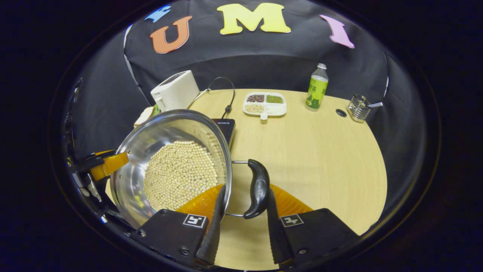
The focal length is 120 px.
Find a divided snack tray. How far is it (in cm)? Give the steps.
Position in the image: (274, 108)
Edge pixels: (243, 105), (286, 106)
Apparent size = sqrt((286 - 243)^2 + (106 - 105)^2) = 43 px
Real size: about 16.1 cm
Depth = focal length * real size / apparent size = 120 * 16.1 / 43 = 44.9 cm
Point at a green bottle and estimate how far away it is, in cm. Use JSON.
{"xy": [319, 79], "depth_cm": 29.2}
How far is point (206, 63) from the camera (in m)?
0.521
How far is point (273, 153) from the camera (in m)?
0.316
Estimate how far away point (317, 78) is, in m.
0.293
